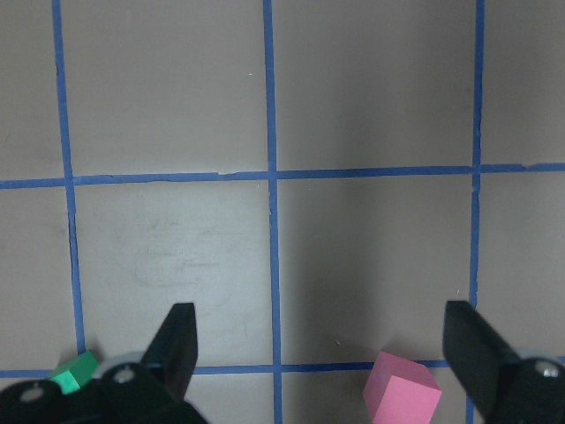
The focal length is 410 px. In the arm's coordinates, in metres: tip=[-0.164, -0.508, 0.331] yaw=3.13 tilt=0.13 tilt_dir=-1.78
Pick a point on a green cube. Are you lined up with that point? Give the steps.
Green cube: at (71, 374)
Going straight down, the gripper lands at: (299, 221)
Gap right in the picture ≈ -0.253 m
Gap up in the picture ≈ -0.159 m
Picture right, in the arm's axes = (cos(yaw), sin(yaw)) = (cos(3.13), sin(3.13)) = (-1.000, 0.012)
Picture up, in the arm's axes = (-sin(yaw), cos(yaw)) = (-0.012, -1.000)
Move = gap right × picture right + gap up × picture up = -0.253 × (-1.000, 0.012) + (-0.159) × (-0.012, -1.000) = (0.255, 0.156) m
New position = tip + move = (-0.164, -0.508) + (0.255, 0.156) = (0.091, -0.352) m
Length of the move = √(0.255² + 0.156²) = 0.299 m
Lined up (within 0.02 m)? 0.299 ≥ 0.02, so no
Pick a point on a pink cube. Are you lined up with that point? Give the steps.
Pink cube: at (401, 393)
Going straight down, the gripper lands at: (299, 221)
Gap right in the picture ≈ 0.105 m
Gap up in the picture ≈ -0.182 m
Picture right, in the arm's axes = (cos(yaw), sin(yaw)) = (cos(3.13), sin(3.13)) = (-1.000, 0.012)
Picture up, in the arm's axes = (-sin(yaw), cos(yaw)) = (-0.012, -1.000)
Move = gap right × picture right + gap up × picture up = 0.105 × (-1.000, 0.012) + (-0.182) × (-0.012, -1.000) = (-0.103, 0.183) m
New position = tip + move = (-0.164, -0.508) + (-0.103, 0.183) = (-0.267, -0.325) m
Length of the move = √((-0.103)² + 0.183²) = 0.210 m
Lined up (within 0.02 m)? 0.210 ≥ 0.02, so no
